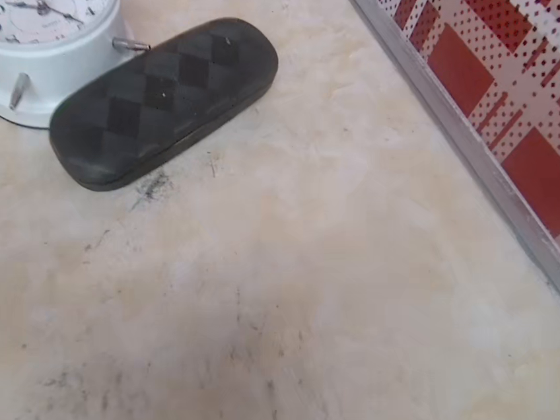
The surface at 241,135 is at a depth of 31 cm.
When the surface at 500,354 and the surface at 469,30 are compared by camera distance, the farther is the surface at 469,30.
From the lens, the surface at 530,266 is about 30 cm away.
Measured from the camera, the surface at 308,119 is 33 cm away.
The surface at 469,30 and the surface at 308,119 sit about 17 cm from each other.
